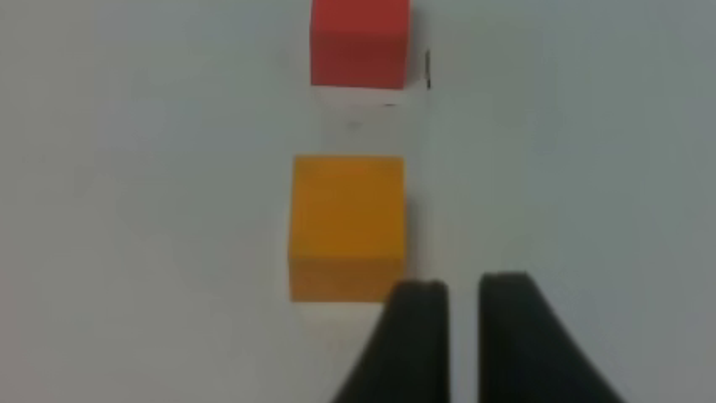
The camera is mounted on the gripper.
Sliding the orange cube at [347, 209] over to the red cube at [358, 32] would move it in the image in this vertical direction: up.
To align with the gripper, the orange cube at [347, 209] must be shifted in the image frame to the right.
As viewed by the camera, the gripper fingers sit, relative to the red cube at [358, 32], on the right.
